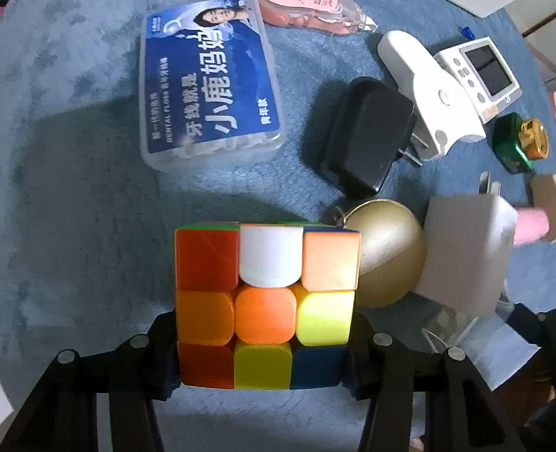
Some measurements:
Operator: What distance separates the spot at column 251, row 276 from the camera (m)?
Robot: 0.071
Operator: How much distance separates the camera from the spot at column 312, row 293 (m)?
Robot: 0.072
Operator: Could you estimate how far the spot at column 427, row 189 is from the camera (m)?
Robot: 0.132
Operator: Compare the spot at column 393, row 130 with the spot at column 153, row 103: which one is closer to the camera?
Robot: spot at column 153, row 103
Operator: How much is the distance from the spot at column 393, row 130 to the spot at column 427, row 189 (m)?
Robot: 0.048
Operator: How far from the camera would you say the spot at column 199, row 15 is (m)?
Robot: 0.085
